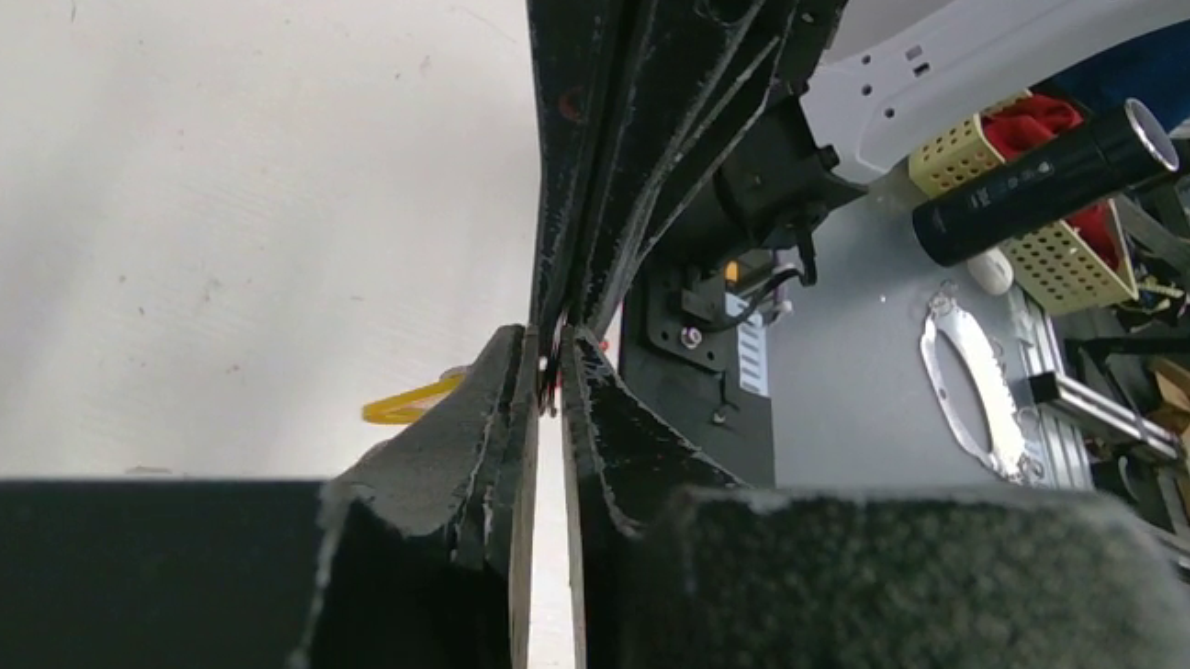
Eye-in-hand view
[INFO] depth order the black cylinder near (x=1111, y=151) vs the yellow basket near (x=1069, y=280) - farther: the yellow basket
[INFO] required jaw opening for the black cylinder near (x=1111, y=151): 6.2 cm
